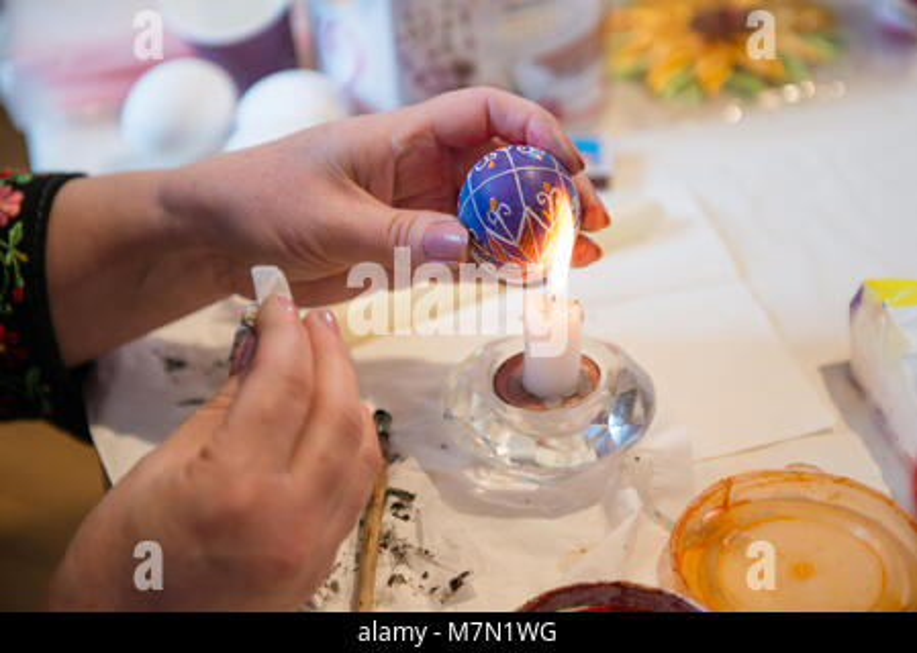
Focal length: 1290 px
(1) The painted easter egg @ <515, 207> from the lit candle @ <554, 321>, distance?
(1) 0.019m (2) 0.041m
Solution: (2) 0.041m
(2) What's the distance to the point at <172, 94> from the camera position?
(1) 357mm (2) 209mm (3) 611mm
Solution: (3) 611mm
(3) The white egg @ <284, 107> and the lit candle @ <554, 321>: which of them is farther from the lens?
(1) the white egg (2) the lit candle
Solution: (1) the white egg
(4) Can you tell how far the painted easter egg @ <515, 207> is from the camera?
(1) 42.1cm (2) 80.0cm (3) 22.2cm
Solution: (1) 42.1cm
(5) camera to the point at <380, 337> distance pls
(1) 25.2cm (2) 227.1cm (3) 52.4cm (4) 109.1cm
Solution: (3) 52.4cm
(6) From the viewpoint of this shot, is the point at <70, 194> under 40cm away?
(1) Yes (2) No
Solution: (2) No
